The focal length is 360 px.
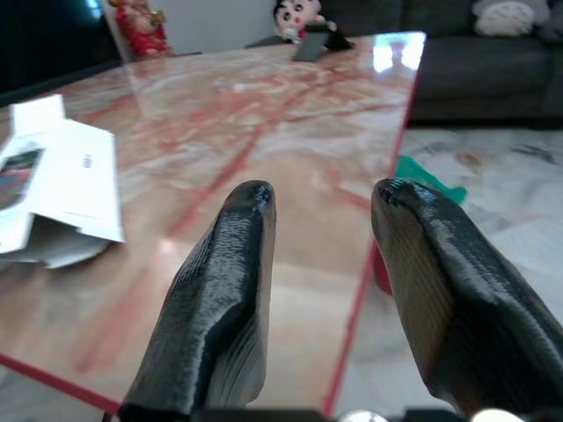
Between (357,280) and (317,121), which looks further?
(317,121)

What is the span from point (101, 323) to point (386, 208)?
0.186 metres

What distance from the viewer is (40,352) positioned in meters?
0.195

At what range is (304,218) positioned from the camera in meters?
0.256

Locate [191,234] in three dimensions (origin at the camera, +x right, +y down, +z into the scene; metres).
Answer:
(-0.063, 0.021, 0.263)

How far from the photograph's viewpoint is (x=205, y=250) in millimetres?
64

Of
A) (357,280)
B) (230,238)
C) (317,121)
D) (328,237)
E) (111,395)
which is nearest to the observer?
(230,238)

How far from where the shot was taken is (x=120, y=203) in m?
0.320

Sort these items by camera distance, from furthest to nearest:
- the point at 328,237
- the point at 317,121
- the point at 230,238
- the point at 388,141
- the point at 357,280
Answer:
1. the point at 317,121
2. the point at 388,141
3. the point at 328,237
4. the point at 357,280
5. the point at 230,238

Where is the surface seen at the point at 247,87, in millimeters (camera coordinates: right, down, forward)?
(-48, -200, 596)

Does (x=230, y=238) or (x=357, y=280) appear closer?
(x=230, y=238)

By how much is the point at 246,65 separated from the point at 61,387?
0.698 meters

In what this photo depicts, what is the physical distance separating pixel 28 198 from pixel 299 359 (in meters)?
0.238

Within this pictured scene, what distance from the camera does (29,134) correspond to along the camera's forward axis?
0.428 m

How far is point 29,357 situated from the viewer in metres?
0.194

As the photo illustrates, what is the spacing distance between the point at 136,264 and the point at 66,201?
0.297 feet

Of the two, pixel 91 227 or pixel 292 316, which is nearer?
pixel 292 316

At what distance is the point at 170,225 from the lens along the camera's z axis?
277mm

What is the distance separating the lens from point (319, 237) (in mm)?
236

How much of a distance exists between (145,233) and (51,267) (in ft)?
0.224

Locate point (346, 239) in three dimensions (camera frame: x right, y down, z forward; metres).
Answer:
(0.045, 0.022, 0.230)

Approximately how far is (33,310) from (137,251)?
0.228 feet

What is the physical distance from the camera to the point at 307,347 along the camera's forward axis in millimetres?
170
